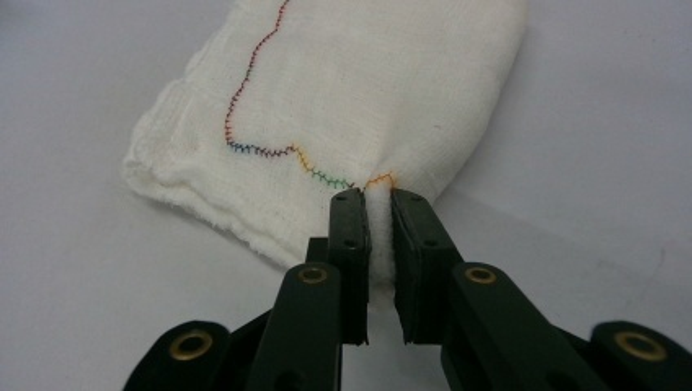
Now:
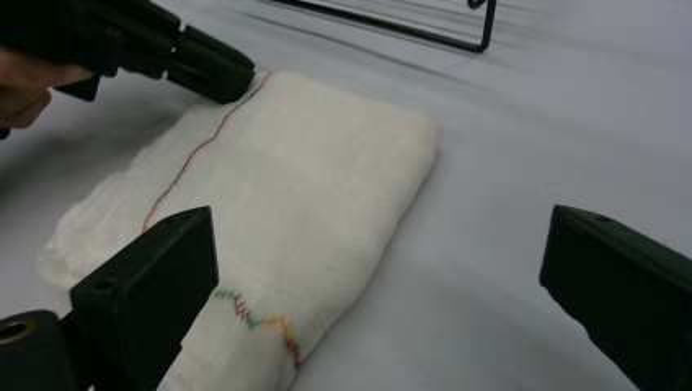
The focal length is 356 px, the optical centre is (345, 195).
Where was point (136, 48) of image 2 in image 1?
moved
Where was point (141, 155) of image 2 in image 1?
[193, 61]
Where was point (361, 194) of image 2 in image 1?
[462, 64]
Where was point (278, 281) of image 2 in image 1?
[397, 154]
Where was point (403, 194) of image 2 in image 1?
[506, 60]
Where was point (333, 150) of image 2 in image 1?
[418, 25]
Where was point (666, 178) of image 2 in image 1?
out of view
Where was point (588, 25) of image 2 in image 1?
out of view
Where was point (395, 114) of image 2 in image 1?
out of view
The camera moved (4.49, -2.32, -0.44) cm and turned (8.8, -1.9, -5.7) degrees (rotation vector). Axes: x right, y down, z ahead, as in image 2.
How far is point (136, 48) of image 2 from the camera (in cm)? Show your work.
Match in image 1: it moved, so can't triangulate
Depth ~ 15.8 cm
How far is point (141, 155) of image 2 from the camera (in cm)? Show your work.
Match in image 1: (193, 61)
Lens distortion: small
Corrected for the turn = (193, 61) rotated by (-8.8, 1.9, 5.7) degrees = (224, 109)
Disparity in x = 224 - 141 = 83 px
Pixels from centre = 224 - 345 = -121 px
Depth = (focal length * move right - pixels from centre * move ahead) / disparity = (356 * 4.49 - (-121) * (-0.44)) / 83 = (1598.44 - 53.24) / 83 = 1545.2 / 83 = 18.6 cm
